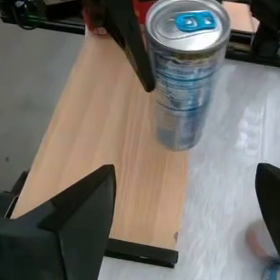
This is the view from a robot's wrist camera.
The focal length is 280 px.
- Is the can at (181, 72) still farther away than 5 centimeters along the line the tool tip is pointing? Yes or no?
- yes
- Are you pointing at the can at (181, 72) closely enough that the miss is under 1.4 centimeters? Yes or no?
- no
